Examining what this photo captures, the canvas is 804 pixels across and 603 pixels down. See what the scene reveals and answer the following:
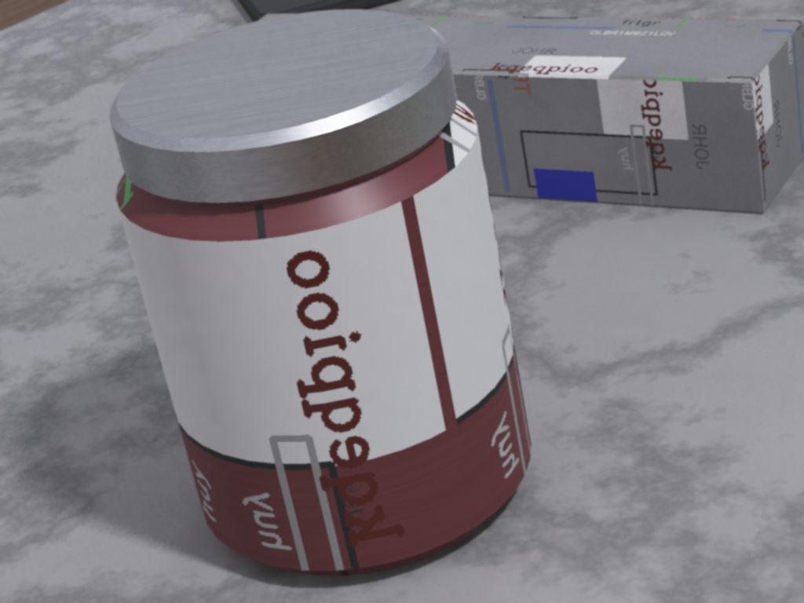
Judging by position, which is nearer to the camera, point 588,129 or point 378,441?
point 378,441

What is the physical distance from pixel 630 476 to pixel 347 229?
102mm

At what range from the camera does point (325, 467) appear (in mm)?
378

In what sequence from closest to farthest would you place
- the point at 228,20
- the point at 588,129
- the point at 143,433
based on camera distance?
the point at 143,433 < the point at 588,129 < the point at 228,20

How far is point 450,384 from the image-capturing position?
37.9 cm

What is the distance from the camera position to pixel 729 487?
40.2cm

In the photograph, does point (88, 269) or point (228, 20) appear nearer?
point (88, 269)

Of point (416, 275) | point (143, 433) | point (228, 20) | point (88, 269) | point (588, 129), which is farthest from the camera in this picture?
point (228, 20)

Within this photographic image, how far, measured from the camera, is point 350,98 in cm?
35.6

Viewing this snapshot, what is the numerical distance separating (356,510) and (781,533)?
0.09m

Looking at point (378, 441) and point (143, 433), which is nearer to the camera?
point (378, 441)

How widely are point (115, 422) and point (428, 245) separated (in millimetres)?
144

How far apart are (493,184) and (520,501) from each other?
0.542 feet

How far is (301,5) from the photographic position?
730 mm

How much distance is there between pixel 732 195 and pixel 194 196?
210 mm

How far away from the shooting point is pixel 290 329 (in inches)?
14.28

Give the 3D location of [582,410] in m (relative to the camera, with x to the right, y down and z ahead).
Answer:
(0.044, 0.027, 0.441)

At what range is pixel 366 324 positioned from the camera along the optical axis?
0.36 metres

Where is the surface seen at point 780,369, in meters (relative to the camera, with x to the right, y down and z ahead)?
(0.092, 0.017, 0.442)

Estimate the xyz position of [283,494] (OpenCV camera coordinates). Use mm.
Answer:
(-25, 41, 384)

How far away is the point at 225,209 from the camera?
357mm

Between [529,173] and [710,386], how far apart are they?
128 millimetres

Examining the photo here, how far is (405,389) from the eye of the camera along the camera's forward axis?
373 millimetres
